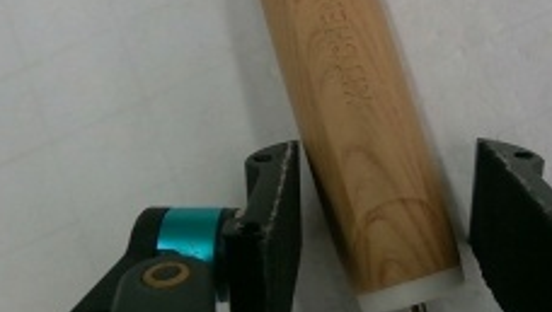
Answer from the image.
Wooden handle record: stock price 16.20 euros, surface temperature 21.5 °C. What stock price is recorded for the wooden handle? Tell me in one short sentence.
The recorded stock price is 16.20 euros.
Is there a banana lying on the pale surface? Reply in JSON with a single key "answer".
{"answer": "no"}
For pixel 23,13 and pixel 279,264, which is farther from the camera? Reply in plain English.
Pixel 23,13 is the more distant one.
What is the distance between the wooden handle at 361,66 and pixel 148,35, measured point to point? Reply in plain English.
Approximately 0.054 m.
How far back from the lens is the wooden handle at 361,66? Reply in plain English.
It's 0.093 m away.
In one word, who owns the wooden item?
Unknown
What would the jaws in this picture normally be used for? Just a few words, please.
Gripping and holding objects
